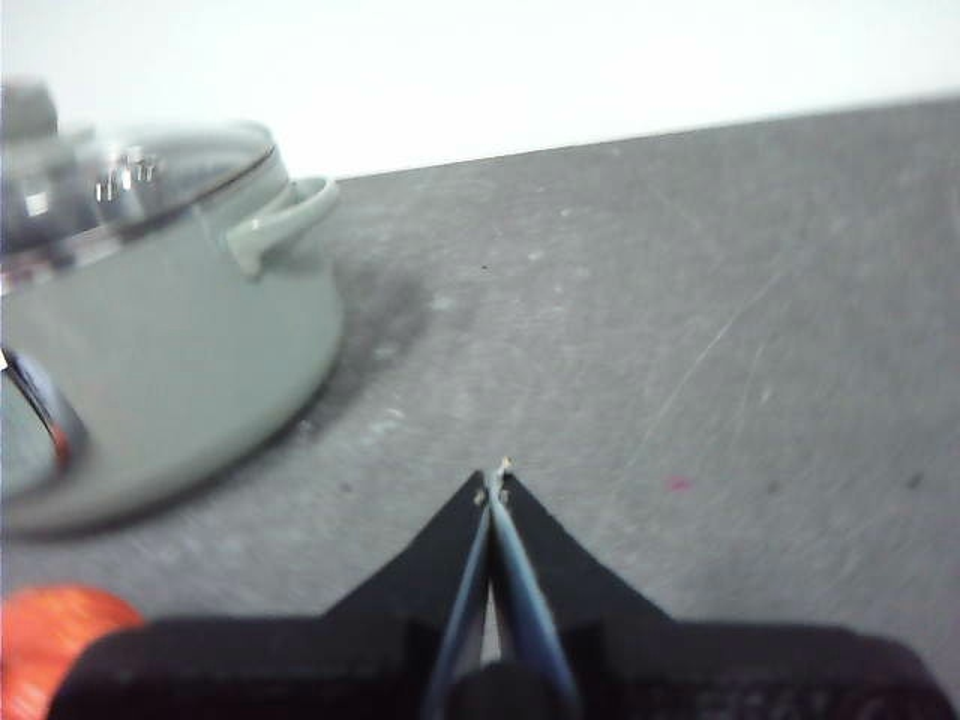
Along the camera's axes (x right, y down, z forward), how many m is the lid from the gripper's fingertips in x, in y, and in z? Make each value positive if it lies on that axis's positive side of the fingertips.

-0.219, -0.118, 0.202

